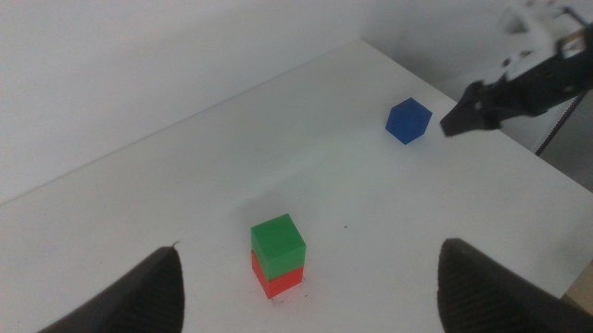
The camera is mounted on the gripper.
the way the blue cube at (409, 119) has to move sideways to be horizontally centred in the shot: left.
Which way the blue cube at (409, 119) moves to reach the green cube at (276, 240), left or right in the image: left.
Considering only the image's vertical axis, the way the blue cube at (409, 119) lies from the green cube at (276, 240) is up.
